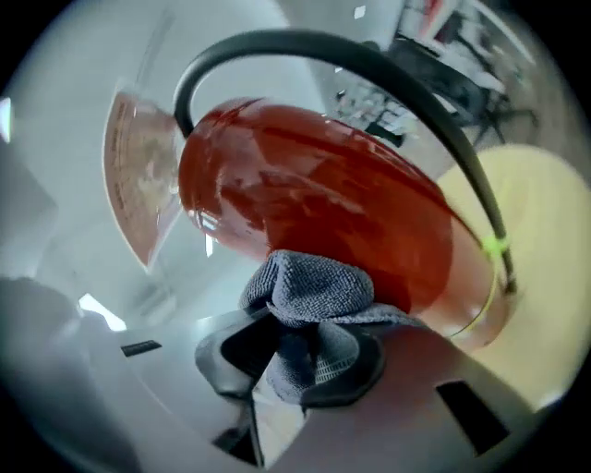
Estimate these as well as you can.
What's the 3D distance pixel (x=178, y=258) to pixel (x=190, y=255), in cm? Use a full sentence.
The Euclidean distance from pixel (x=178, y=258) to pixel (x=190, y=255) measures 48.2 cm.
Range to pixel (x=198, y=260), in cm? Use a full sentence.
Measured from the camera, pixel (x=198, y=260) is 400.5 cm away.
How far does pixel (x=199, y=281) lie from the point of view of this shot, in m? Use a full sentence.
From the viewpoint of this photo, pixel (x=199, y=281) is 3.505 m away.
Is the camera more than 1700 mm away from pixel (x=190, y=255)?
yes
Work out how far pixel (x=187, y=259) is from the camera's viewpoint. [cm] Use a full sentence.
The camera sees pixel (x=187, y=259) at a depth of 365.0 cm.
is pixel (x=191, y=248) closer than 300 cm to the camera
no
